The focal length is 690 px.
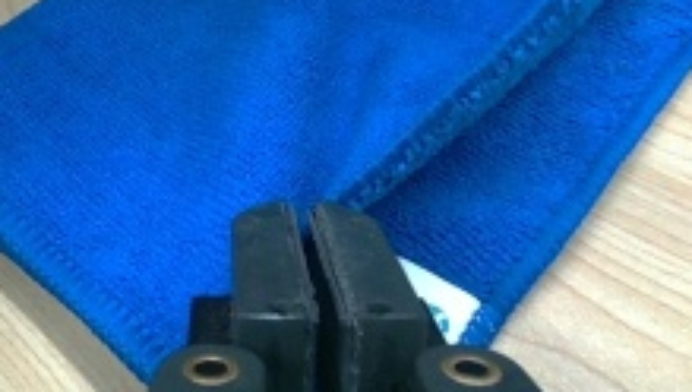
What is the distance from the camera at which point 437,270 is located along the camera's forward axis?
5.44 inches

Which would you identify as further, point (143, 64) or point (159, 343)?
point (143, 64)

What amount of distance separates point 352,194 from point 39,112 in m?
0.09

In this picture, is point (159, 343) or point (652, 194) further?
point (652, 194)

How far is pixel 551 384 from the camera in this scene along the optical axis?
0.14 metres

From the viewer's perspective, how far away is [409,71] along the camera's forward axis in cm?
17.5

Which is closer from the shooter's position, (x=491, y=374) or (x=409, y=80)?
(x=491, y=374)

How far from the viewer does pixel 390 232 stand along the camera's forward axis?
0.15 metres

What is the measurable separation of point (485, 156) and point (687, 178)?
4.3 centimetres

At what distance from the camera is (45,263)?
140 millimetres

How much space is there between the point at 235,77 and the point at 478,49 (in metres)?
0.06

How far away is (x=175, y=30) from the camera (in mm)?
186

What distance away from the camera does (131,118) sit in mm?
165

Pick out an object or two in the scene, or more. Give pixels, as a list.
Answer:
- small white label (447, 301)

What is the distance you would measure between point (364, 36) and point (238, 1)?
0.124 ft

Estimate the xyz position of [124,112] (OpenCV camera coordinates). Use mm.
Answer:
(-55, -21, 167)

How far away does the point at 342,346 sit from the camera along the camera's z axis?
77mm

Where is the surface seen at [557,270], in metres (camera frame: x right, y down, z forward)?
(0.043, 0.016, 0.151)
